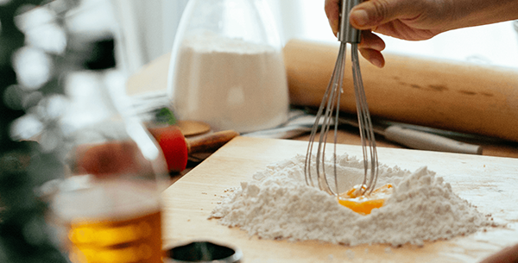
how long is the white flour at 335,220 actually, not in the image
(Unit: mm) A rough figure will do. Write numbers in words.
=> two hundred thirty-seven millimetres
Which object has the greater depth, the knife at 414,136 or the white flour at 335,220?
=> the knife
I'm about to grab the knife at 414,136. How wide is it? (Unit: mm) A rough figure will do. Write numbers in words.
=> twenty-five millimetres
Distance of the raw egg at 365,199 from the lens? (Unit: mm) A rough figure will do. Write numbers in words.
=> six hundred sixty-four millimetres
